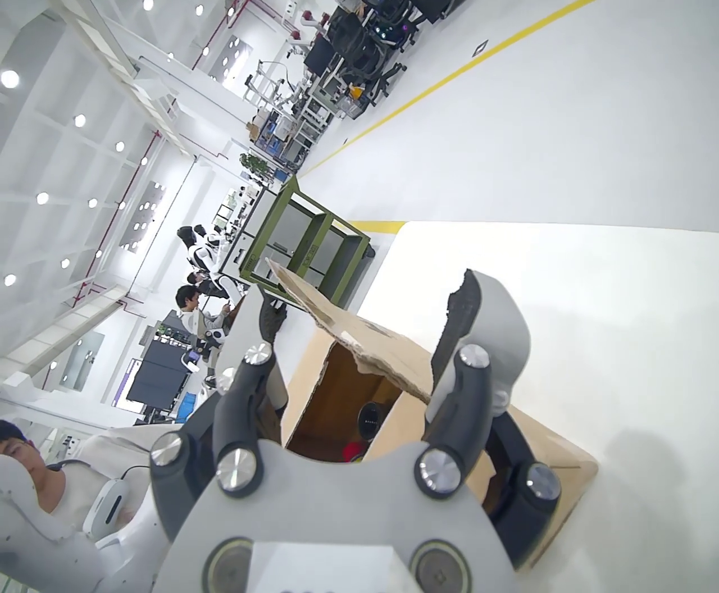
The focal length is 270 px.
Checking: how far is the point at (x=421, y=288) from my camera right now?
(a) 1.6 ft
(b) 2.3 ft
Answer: a
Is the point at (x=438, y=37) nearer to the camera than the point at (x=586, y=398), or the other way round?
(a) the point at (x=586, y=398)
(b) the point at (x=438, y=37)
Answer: a
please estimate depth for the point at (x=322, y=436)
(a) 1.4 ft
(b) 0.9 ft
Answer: a
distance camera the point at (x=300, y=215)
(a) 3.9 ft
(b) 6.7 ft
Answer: b
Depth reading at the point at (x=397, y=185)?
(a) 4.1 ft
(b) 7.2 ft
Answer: b
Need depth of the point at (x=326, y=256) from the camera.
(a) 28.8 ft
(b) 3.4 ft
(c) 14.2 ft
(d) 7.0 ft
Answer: d
